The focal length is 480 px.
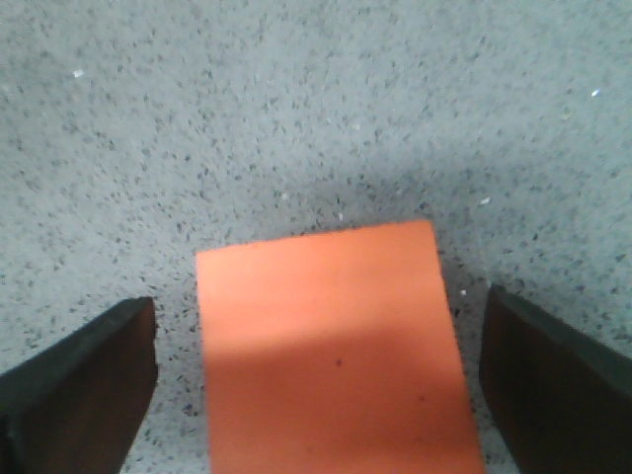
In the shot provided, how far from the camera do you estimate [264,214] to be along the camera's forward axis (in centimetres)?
18.6

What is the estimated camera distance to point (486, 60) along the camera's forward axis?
0.678ft

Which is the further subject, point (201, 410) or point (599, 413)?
point (201, 410)

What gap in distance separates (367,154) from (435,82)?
0.044m

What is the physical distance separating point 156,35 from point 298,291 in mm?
153

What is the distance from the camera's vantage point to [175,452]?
0.160 metres

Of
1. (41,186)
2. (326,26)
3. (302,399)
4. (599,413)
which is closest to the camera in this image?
(599,413)

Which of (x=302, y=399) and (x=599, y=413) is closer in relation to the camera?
(x=599, y=413)

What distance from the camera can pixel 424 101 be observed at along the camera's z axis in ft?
0.659

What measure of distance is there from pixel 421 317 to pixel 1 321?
151mm

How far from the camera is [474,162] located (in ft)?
0.629

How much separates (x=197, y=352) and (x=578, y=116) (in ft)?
0.571

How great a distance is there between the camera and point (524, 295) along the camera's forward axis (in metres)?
0.175

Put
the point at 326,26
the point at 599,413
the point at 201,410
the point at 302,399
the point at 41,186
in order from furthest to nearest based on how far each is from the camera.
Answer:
the point at 326,26 > the point at 41,186 > the point at 201,410 > the point at 302,399 > the point at 599,413

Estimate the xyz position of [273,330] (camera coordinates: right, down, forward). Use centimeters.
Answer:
(-1.0, 2.7, 11.3)

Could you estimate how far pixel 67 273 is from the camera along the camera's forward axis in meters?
0.180

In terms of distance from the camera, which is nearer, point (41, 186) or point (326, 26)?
point (41, 186)

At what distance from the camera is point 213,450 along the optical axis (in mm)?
104

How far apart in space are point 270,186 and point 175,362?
2.86 inches

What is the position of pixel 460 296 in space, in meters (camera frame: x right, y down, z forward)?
(0.052, 0.029, 0.175)

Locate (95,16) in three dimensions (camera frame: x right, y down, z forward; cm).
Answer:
(-9.9, -8.8, 21.7)

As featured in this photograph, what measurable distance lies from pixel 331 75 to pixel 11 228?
0.458 ft

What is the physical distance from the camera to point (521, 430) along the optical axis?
91 mm
